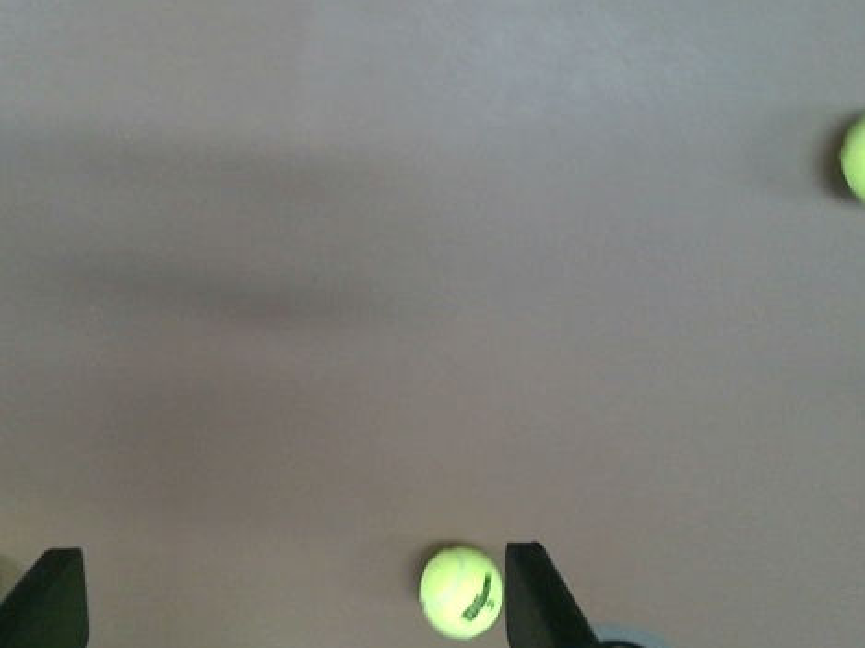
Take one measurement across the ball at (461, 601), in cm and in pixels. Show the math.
Real size ≈ 7.0 cm
Endpoints: (461, 547), (461, 637)
Apparent size = 637 − 547 = 90 px
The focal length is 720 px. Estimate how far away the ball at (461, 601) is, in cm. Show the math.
Distance = focal length × real size ÷ apparent size = 720 × 7.0 ÷ 90 = 56.0 cm
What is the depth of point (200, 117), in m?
0.542
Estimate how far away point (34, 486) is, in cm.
65.0
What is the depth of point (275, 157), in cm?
54.5
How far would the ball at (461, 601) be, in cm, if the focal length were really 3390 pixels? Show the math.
Distance = focal length × real size ÷ apparent size = 3390 × 7.0 ÷ 90 = 263.7 cm
